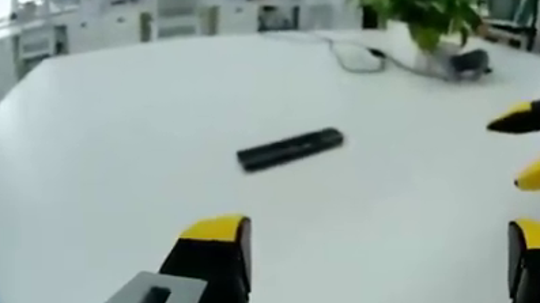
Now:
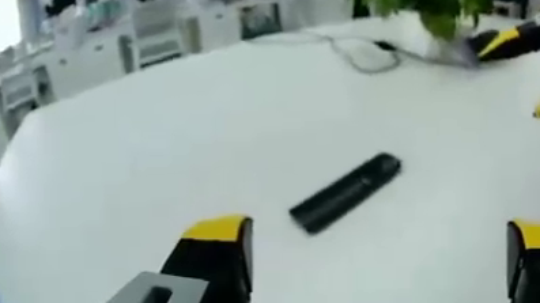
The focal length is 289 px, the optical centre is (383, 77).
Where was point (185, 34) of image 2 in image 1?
[204, 21]
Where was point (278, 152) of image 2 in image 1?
[250, 116]
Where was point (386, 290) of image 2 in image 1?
[291, 225]
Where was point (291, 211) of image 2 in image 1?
[242, 153]
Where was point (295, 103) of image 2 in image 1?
[279, 85]
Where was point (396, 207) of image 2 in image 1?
[328, 170]
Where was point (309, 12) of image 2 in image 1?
[328, 21]
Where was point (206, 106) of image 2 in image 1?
[204, 76]
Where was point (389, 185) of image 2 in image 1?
[330, 154]
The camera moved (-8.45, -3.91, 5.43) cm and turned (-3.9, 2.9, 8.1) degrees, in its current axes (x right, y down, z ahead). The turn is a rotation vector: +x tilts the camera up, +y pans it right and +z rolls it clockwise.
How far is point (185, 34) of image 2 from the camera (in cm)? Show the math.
Match in image 1: (204, 21)
Lens distortion: too large to triangulate
Estimated depth ≈ 208.0 cm
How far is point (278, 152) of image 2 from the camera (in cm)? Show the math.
Match in image 1: (250, 116)
Lens distortion: too large to triangulate
Estimated depth ≈ 37.8 cm
